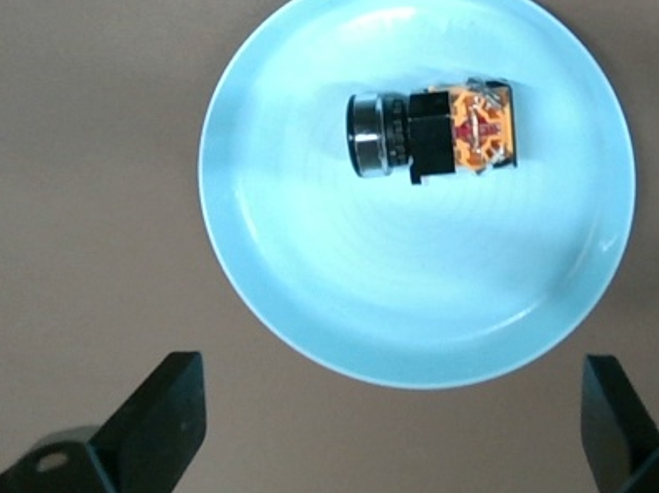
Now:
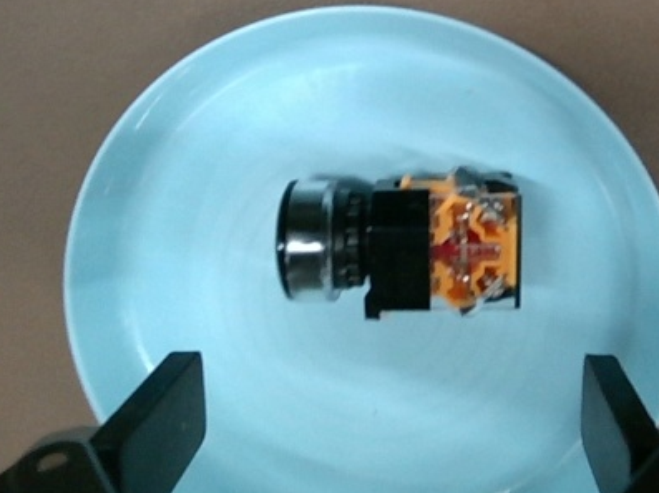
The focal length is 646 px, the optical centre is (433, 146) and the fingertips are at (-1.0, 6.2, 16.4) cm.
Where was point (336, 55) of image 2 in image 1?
[375, 5]
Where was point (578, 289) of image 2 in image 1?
[560, 154]
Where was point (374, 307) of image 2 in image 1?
[417, 175]
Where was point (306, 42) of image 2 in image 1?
out of view
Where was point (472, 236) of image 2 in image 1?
[480, 119]
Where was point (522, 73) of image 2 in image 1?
[508, 6]
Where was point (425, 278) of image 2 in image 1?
[450, 150]
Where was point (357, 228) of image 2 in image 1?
[401, 120]
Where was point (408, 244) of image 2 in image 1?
[436, 127]
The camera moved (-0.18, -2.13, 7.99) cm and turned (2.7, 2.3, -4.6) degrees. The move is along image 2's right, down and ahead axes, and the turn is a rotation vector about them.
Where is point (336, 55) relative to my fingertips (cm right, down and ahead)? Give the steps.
Same point in image 1: (375, 5)
Lens distortion: small
Corrected for the turn = (375, 5) rotated by (-2.7, -2.3, 4.6) degrees = (360, 31)
Shift in x = 360 − 336 = 24 px
Pixels from centre = 360 − 433 = -73 px
Depth = (focal length × move right − pixels from centre × move ahead) ÷ shift = (646 × (-0.18) − (-73) × 7.99) ÷ 24 = (-116.28 − (-583.27)) ÷ 24 = 466.99 ÷ 24 = 19.5 cm
Right of the camera = (x − centre x) × depth ÷ focal length = (336 − 433) × 19.5 ÷ 646 = -2.9 cm
Down from the camera = (y − centre y) × depth ÷ focal length = (55 − 146) × 19.5 ÷ 646 = -2.7 cm
From the fingertips = (right, down, depth) − fingertips = (-2.9, -2.7, 19.5) − (-1.0, 6.2, 16.4) = (-1.9, -8.9, 3.1) cm
If I closed now, would that point be between the fingertips? no
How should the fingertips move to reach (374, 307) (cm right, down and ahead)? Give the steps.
Same point in image 1: (417, 175)
Lens distortion: small
Corrected for the turn = (417, 175) rotated by (-2.7, -2.3, 4.6) degrees = (387, 203)
Shift in y = 203 − 307 = -104 px
Pixels from centre = 203 − 146 = 57 px
Depth = (focal length × move down − pixels from centre × move ahead) ÷ shift = (646 × (-2.13) − 57 × 7.99) ÷ (-104) = (-1375.98 − 455.43) ÷ (-104) = -1831.41 ÷ (-104) = 17.6 cm
Right of the camera = (x − centre x) × depth ÷ focal length = (374 − 433) × 17.6 ÷ 646 = -1.6 cm
Down from the camera = (y − centre y) × depth ÷ focal length = (307 − 146) × 17.6 ÷ 646 = 4.4 cm
From the fingertips = (right, down, depth) − fingertips = (-1.6, 4.4, 17.6) − (-1.0, 6.2, 16.4) = (-0.6, -1.8, 1.2) cm
If I closed now, would that point be between the fingertips? maybe
